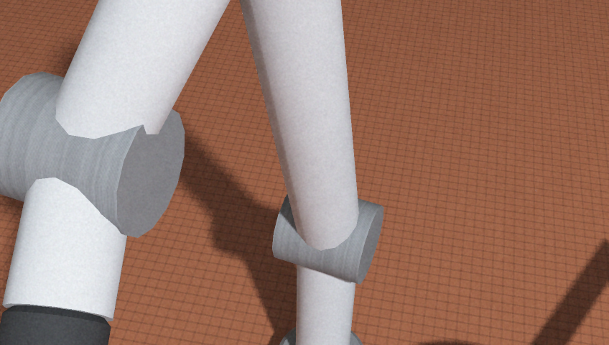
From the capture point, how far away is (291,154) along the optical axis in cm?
44.4

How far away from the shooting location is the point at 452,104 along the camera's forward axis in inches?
38.78

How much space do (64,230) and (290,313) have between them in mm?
458

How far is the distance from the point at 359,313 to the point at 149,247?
0.22 metres

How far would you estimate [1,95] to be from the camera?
98.2cm

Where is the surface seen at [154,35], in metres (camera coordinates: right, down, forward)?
(-0.056, -0.051, 0.300)

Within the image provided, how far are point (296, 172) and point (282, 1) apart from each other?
0.486ft

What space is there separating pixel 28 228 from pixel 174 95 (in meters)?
0.08

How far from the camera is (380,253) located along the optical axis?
32.06 inches

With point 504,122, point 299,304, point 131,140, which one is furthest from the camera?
point 504,122

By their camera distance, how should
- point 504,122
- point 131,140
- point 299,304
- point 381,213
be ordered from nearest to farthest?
1. point 131,140
2. point 381,213
3. point 299,304
4. point 504,122

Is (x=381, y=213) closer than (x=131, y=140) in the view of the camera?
No

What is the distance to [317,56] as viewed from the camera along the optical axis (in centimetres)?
36.7

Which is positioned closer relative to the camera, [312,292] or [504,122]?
[312,292]

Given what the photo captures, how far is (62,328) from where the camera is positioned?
1.028 ft

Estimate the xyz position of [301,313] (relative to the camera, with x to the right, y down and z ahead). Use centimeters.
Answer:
(-0.2, 10.9, 62.7)

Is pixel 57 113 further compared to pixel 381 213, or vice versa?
pixel 381 213

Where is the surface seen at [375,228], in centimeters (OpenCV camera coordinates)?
(5.1, 4.0, 57.2)

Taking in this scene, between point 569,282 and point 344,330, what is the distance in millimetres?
277

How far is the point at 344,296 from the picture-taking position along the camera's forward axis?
0.60m

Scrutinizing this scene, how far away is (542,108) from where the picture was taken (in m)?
0.98

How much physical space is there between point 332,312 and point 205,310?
0.628ft

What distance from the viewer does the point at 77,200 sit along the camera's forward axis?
1.072 feet
